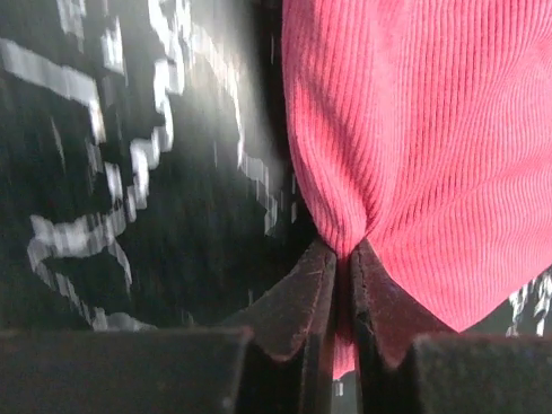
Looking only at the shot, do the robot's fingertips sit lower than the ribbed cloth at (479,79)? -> Yes.
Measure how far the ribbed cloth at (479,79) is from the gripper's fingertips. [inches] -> 2.5 inches.
